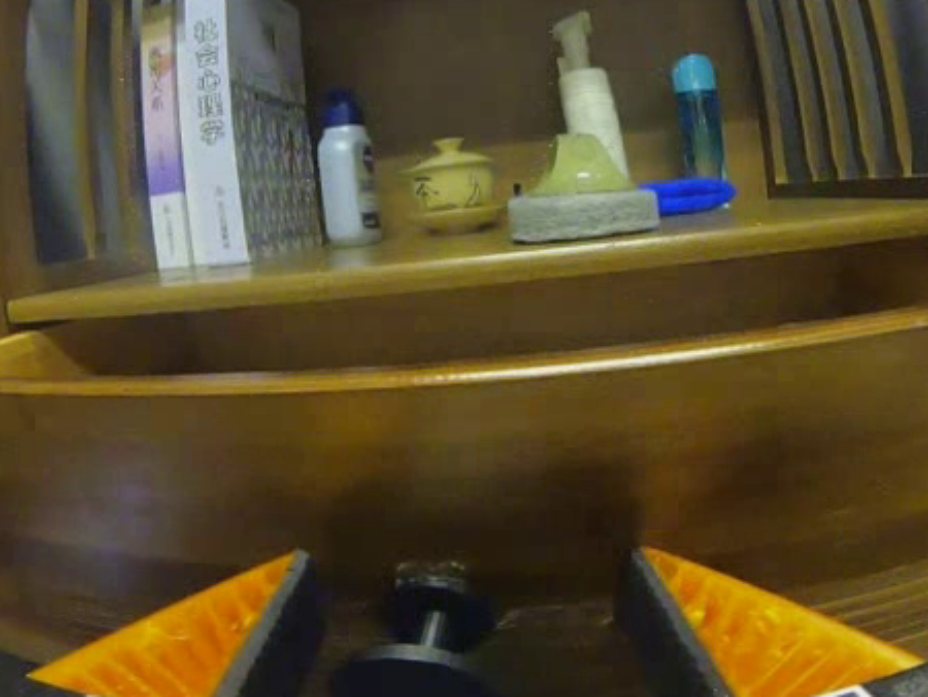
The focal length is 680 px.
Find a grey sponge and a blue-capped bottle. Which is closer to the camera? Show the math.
Grey sponge: pixel (553, 215), depth ≈ 31.1 cm
Blue-capped bottle: pixel (700, 108), depth ≈ 50.8 cm
Comparison: 31.1 < 50.8
Answer: grey sponge
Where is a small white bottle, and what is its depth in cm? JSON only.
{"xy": [351, 221], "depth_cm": 50.4}
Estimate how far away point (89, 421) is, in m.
0.144
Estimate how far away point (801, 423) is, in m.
0.131
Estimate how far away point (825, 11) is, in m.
0.417
